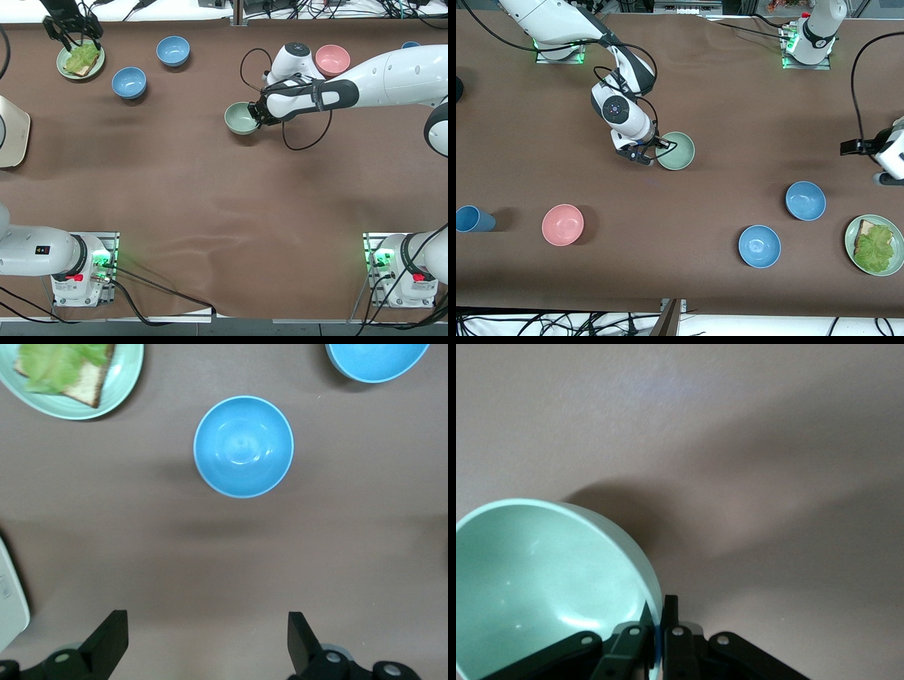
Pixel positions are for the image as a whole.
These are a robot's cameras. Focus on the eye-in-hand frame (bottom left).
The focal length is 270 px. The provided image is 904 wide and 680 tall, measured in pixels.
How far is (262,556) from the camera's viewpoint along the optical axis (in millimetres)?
479

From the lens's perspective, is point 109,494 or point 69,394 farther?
point 109,494

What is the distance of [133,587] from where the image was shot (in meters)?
0.490

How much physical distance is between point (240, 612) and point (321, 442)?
0.336 metres

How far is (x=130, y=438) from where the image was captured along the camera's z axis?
40.5cm

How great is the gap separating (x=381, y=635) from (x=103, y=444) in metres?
0.630

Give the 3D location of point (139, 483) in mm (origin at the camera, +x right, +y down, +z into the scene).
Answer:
(-138, -51, 427)

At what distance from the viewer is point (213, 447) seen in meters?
0.394

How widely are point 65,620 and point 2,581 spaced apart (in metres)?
0.134

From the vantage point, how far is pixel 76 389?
0.363 meters

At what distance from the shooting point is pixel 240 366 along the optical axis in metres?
0.379

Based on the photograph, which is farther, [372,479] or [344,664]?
[372,479]

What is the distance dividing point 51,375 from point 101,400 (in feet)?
0.203

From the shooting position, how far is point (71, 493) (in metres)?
0.428

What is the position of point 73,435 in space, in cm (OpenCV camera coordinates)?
(-22.8, -11.8, 40.0)

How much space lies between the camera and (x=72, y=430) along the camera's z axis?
15.64 inches

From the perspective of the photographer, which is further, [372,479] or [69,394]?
[372,479]
